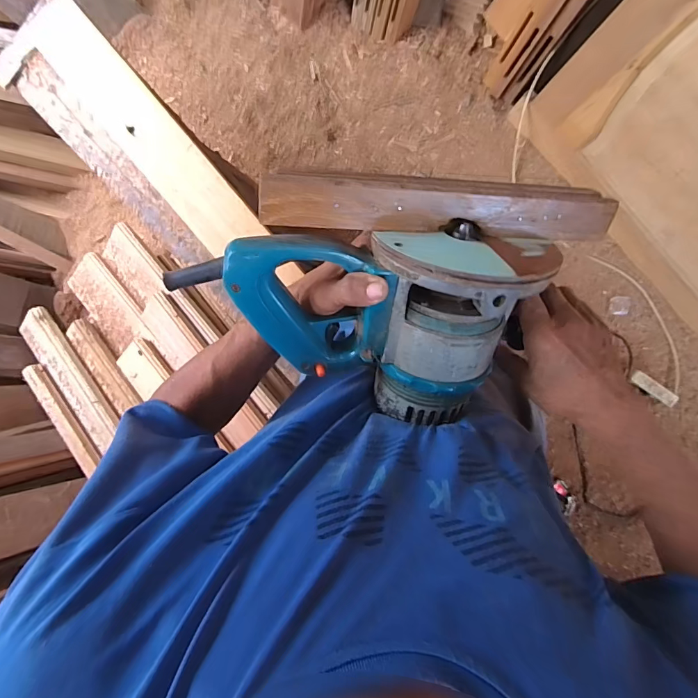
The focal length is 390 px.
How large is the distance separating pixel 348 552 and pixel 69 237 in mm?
1207

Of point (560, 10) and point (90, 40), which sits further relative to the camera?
point (560, 10)

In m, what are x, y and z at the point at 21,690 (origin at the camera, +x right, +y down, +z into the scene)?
(-0.138, 0.144, 0.164)

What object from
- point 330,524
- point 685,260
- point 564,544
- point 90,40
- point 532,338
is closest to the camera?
point 330,524

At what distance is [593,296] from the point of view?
1.193m

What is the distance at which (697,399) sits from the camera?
1195 millimetres

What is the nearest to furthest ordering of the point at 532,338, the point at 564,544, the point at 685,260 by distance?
1. the point at 564,544
2. the point at 532,338
3. the point at 685,260

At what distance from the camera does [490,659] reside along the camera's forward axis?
0.597 ft

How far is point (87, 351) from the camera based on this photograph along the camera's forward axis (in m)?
0.856

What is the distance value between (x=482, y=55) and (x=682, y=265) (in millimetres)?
849

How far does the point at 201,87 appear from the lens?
45.61 inches

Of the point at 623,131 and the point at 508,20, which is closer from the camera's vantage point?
the point at 623,131

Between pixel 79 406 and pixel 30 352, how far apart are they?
21.0 centimetres

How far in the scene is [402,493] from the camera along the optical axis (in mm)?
280

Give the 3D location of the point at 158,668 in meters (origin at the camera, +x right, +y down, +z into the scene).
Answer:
(-0.084, 0.141, 0.171)

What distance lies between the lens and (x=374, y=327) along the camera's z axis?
33.6 centimetres

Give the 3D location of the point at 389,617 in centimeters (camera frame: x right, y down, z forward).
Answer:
(2.0, 13.4, 19.3)

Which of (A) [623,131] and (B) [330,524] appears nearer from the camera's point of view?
(B) [330,524]

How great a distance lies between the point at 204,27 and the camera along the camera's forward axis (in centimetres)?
115.9

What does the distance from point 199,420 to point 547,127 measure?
117.3 centimetres

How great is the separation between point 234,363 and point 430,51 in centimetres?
127.0

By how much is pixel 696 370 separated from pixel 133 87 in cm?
160.5

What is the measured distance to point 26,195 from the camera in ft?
3.382
